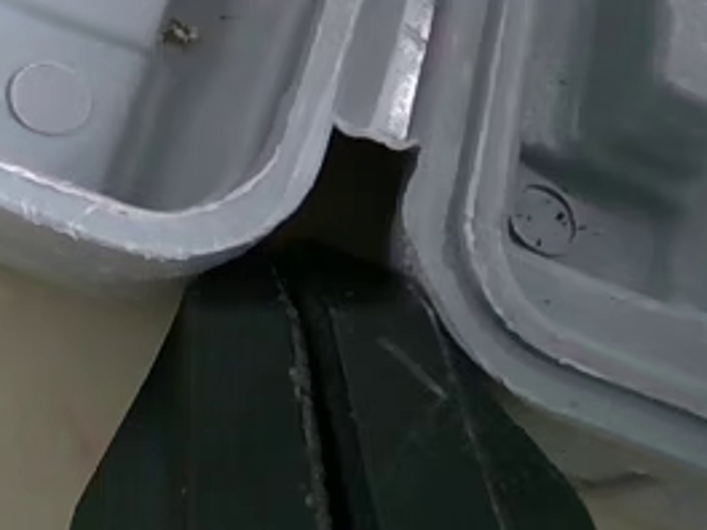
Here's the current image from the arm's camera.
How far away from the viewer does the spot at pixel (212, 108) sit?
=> 94 mm
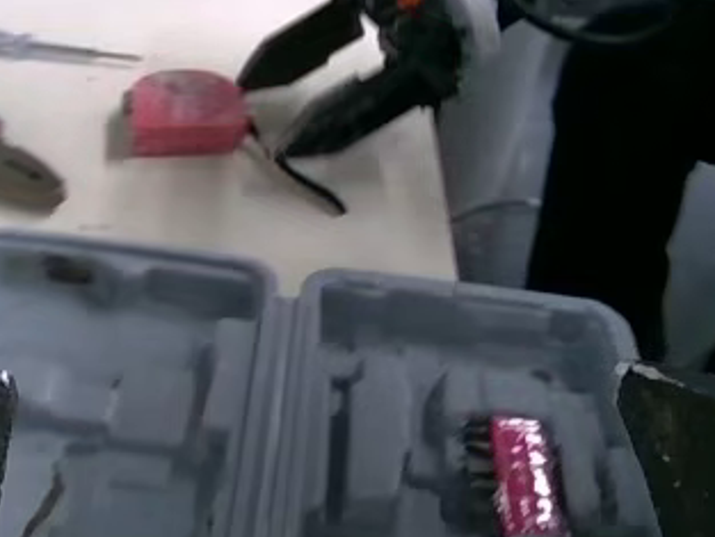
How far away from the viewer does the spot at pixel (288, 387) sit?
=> 284 mm
